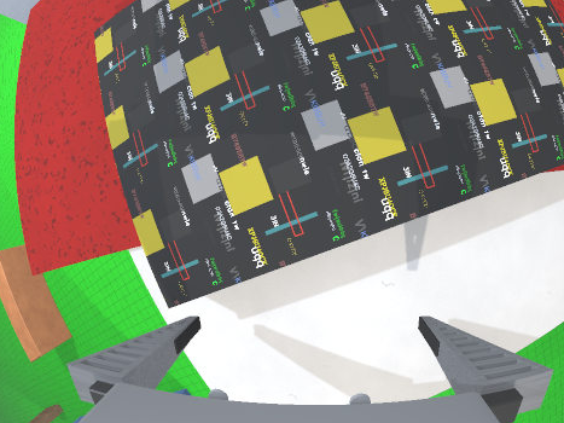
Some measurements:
> Under 0.2 metres from the camera, the book seen at x=332, y=93? (Y/N)
Y
> Under 0.46 metres from the camera, pixel x=34, y=323? (Y/N)
N
> Under 0.26 metres from the camera, pixel x=77, y=150? (Y/N)
Y
> Under 0.4 metres from the camera, pixel x=29, y=97? (Y/N)
Y
> Under 0.08 metres from the camera, pixel x=105, y=236? (Y/N)
N
> Under 0.09 metres from the camera, pixel x=64, y=70? (Y/N)
N
